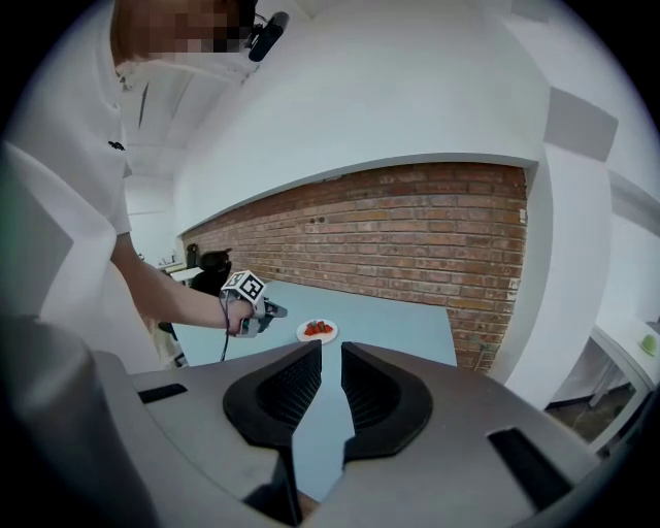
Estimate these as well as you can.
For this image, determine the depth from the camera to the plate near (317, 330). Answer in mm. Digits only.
551
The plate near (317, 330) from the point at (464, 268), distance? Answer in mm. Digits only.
695
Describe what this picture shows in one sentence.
A wide-angle view past black gripper jaws shows a person in a white top with a device on their hand, beside a light blue table holding a white plate of red items.
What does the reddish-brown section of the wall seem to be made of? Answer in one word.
Brick
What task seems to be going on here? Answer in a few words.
Handling food on a plate
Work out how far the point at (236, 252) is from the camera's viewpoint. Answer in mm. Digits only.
1527
